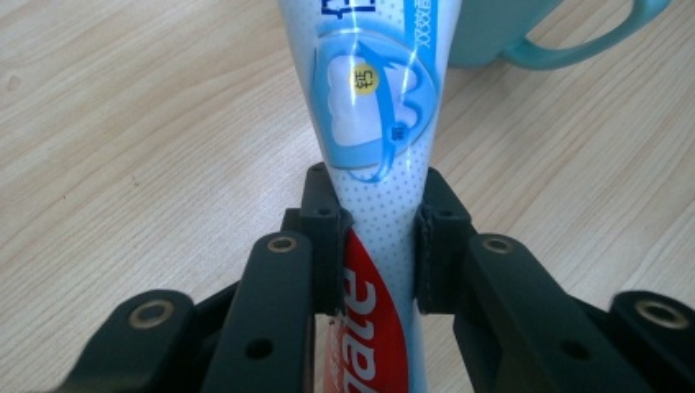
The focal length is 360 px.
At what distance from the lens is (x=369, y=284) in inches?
3.38

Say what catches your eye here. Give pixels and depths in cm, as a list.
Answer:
- blue-white plastic toothpaste tube [377, 148]: 7.9 cm

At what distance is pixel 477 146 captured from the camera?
8.17 inches

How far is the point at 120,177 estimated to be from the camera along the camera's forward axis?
0.188m

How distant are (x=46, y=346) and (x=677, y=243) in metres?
0.340

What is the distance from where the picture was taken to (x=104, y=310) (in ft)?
0.574

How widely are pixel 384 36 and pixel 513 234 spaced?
162mm

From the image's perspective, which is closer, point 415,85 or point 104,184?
point 415,85

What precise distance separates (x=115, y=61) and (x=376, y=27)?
0.195 meters

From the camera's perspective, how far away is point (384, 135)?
0.255 feet

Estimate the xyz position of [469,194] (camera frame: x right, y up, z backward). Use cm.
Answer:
(6.9, 0.2, -20.1)

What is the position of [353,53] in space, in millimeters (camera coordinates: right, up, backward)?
(1, 29, -72)

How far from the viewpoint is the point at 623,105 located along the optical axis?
0.220m

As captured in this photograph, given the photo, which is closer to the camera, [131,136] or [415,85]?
[415,85]

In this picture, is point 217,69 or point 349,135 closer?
point 349,135

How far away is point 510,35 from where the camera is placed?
7.21 inches

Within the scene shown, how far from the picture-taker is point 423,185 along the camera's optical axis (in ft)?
0.287

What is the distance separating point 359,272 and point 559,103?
0.198m
